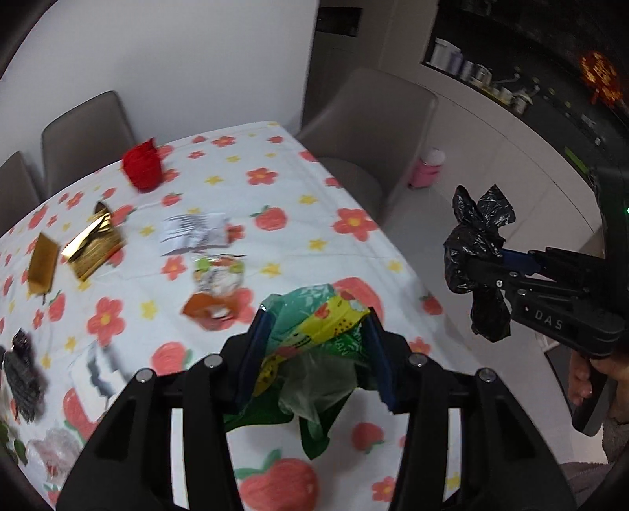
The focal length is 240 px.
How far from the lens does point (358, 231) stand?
35.2 cm

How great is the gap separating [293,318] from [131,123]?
111.9 cm

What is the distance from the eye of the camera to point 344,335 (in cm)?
10.6

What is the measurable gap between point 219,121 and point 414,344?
114.6 centimetres

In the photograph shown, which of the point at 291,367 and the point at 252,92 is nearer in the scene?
the point at 291,367

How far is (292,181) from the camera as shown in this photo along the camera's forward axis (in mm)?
403

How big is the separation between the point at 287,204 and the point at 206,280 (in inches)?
6.85

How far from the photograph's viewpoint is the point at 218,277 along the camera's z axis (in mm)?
264

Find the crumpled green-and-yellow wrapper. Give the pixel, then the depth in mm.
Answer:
[314,346], 106 mm

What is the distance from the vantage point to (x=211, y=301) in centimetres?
22.7

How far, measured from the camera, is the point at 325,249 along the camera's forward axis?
324 mm

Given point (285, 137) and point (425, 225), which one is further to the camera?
point (425, 225)

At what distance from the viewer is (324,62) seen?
2.283 m

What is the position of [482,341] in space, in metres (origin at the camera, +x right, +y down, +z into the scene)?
(0.941, 0.485, 1.050)

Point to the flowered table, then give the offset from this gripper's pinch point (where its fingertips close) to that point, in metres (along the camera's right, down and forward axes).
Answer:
(275, 220), offset (-0.058, -0.085, 0.213)

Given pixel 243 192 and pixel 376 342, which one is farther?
pixel 243 192

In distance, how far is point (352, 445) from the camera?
0.597ft

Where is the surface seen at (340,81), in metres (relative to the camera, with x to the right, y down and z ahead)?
(0.288, -1.993, 2.233)

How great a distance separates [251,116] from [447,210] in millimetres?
1547
